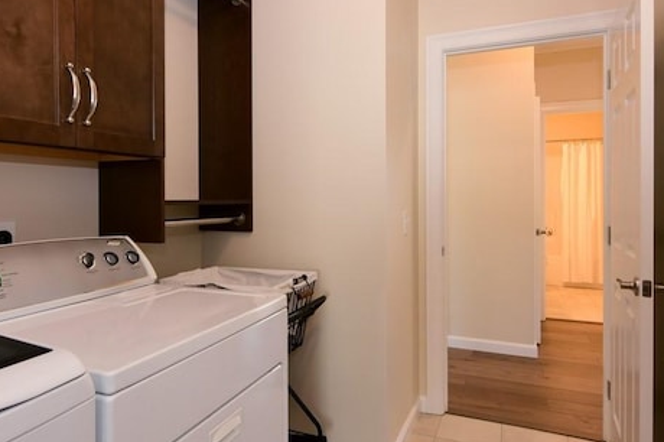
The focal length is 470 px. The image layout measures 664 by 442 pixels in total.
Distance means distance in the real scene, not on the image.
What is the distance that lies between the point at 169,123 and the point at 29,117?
3.09ft

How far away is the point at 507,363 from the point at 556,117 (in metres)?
4.28

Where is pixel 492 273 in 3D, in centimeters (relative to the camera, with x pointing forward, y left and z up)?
(392, -127, -42)

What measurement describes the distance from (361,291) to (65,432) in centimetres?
150

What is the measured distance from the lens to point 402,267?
7.89 feet

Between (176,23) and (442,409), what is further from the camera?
(442,409)

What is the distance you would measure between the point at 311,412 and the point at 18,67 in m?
1.77

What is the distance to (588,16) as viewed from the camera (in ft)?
8.20

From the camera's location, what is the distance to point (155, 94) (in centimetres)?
156

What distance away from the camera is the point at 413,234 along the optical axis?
8.92 ft

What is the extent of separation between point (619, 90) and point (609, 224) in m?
0.64

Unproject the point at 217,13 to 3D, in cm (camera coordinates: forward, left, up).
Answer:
(223, 55, 99)

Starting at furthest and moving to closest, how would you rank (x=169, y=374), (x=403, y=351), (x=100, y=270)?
1. (x=403, y=351)
2. (x=100, y=270)
3. (x=169, y=374)

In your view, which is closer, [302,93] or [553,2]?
[302,93]

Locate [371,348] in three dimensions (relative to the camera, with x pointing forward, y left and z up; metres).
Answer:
(2.10, -0.17, -0.56)

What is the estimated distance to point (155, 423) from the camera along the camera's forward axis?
890mm

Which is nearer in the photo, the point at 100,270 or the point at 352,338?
the point at 100,270

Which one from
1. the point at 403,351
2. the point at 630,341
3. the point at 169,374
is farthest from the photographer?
the point at 403,351

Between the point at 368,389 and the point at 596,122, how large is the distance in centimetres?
597

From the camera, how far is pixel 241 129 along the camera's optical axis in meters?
2.21

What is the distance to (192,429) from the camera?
99cm

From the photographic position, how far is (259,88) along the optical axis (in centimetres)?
221

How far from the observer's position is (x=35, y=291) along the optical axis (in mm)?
1183
